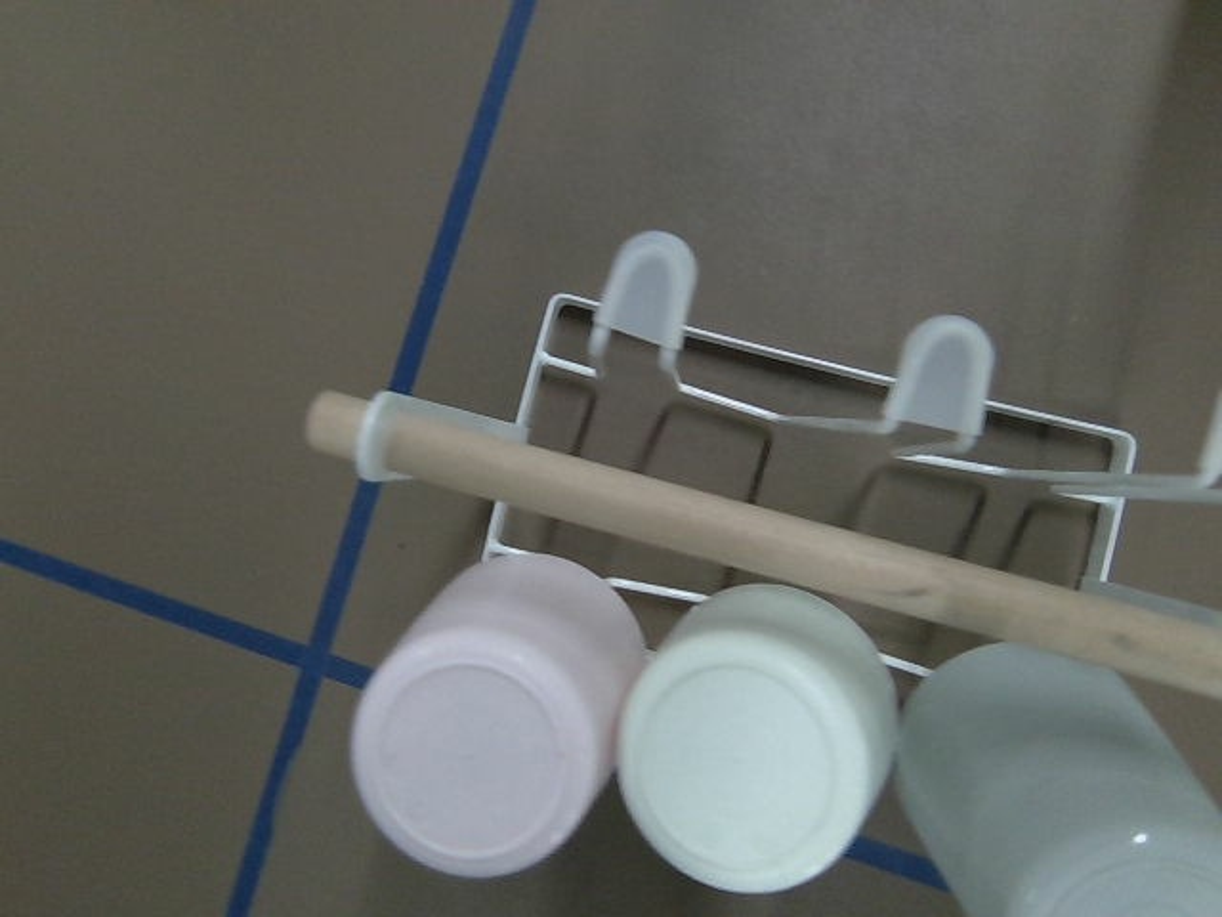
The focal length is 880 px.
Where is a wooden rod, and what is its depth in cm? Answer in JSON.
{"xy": [1127, 639], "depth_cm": 17.7}
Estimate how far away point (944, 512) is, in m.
0.349
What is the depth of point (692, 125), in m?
0.365
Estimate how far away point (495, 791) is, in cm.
20.3
